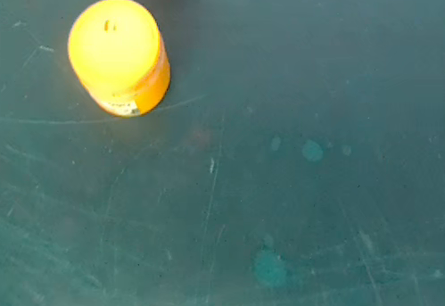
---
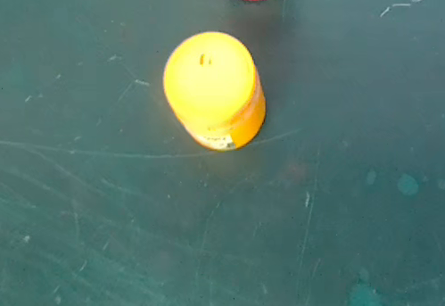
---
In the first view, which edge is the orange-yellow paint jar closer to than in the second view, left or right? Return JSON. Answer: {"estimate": "left"}
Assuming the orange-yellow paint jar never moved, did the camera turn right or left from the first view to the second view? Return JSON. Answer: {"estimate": "left"}
